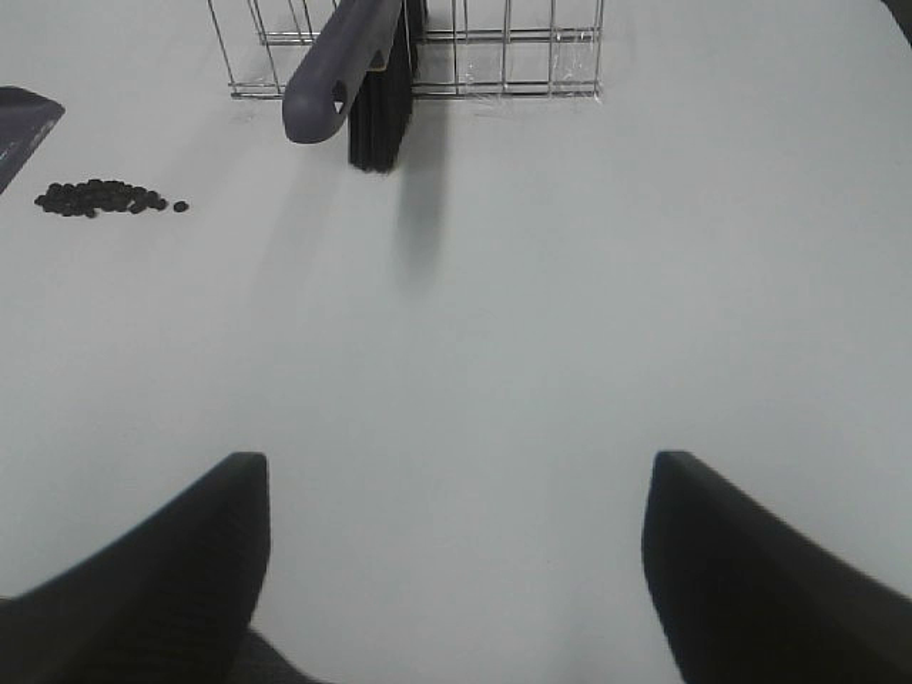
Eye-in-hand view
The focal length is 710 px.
| Cam view up-or-down from the tool axis for the brush at pixel (358, 79) | Up |
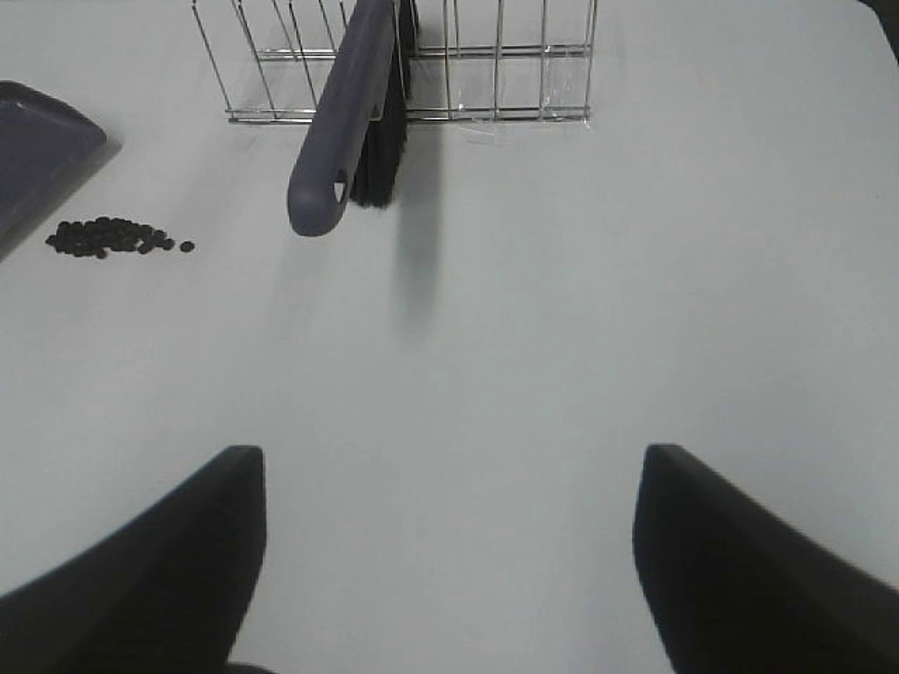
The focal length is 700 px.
| Cam view up-or-down from the tool axis for the brush at pixel (344, 128) | Up |
